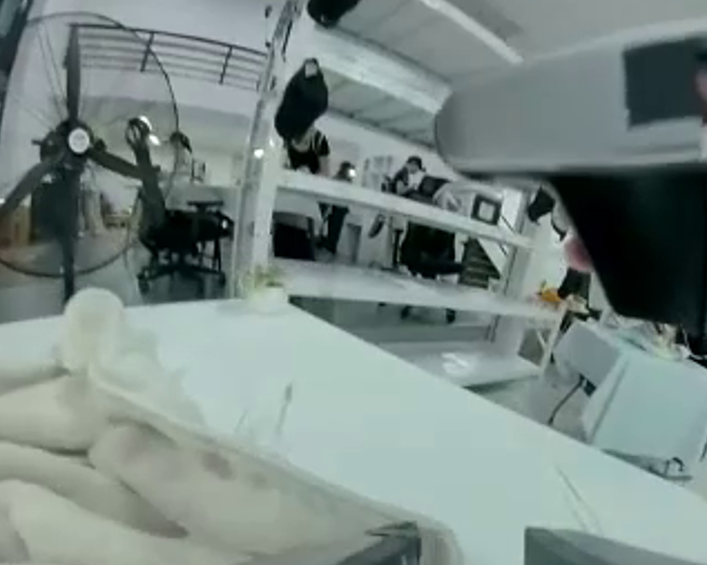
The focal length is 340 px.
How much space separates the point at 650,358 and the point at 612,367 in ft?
0.555

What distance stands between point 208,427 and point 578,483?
294 mm

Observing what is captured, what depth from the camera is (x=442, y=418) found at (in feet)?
0.936

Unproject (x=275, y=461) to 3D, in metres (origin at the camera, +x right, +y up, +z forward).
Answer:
(-0.059, -0.116, 0.214)

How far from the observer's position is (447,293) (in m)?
1.706

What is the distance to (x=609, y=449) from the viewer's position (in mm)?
1031

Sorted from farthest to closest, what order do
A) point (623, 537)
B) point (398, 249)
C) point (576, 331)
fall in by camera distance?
point (398, 249)
point (576, 331)
point (623, 537)

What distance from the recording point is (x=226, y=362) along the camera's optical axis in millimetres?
364

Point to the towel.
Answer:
(3, 499)

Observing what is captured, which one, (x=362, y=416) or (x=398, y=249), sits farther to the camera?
(x=398, y=249)

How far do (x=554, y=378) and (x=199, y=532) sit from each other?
2801mm

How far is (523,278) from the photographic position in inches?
96.57

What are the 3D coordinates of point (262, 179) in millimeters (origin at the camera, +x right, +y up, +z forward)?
(-302, 335, 1168)

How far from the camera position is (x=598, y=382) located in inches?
45.05

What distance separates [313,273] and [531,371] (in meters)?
1.647

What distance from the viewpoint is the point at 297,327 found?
20.18 inches

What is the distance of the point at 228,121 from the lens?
21.161ft

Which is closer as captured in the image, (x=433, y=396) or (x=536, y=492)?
(x=536, y=492)
